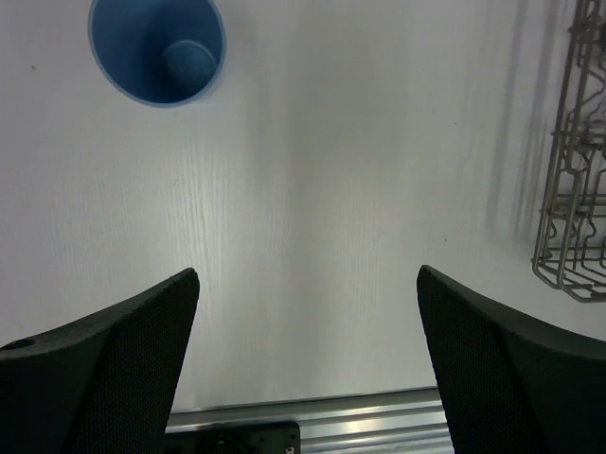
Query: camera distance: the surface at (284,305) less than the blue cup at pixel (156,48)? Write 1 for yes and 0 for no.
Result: 0
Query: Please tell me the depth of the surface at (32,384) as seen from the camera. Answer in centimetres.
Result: 6.1 centimetres
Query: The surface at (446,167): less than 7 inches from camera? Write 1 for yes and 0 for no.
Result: 0
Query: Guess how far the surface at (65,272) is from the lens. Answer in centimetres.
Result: 39.4 centimetres
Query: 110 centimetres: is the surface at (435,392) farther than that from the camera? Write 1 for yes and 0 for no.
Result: 0
